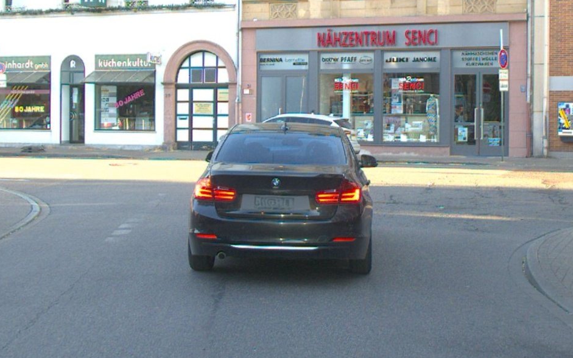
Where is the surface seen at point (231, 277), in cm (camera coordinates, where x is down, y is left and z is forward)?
(89, 53, 948)

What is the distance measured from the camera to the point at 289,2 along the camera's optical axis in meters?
35.6

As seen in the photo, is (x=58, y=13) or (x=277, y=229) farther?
(x=58, y=13)

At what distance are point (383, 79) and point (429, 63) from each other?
160 inches

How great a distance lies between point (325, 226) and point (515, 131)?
2520cm

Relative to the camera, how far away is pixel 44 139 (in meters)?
39.9

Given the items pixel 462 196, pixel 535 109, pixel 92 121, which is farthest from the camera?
pixel 92 121

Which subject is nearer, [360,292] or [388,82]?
[360,292]

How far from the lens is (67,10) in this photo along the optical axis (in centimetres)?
3939

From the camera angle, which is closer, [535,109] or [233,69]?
[535,109]

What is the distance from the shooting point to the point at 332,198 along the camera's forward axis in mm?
8833

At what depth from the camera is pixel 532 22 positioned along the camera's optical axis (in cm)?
3241

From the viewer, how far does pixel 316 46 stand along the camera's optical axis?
116 feet

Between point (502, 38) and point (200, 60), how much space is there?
1208 cm

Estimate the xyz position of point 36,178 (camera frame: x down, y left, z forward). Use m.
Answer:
(-0.02, 5.91, 23.55)

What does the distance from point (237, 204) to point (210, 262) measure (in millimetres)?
821

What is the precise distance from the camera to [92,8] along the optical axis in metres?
37.6

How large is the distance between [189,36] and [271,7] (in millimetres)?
3525

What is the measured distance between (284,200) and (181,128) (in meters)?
29.4

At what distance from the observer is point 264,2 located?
3599cm

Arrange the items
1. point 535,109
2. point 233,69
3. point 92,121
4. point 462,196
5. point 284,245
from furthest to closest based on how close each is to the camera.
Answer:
point 92,121
point 233,69
point 535,109
point 462,196
point 284,245

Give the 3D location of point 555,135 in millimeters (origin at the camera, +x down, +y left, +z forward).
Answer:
(-1360, -8937, 32371)

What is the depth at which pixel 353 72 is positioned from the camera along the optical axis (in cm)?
3496
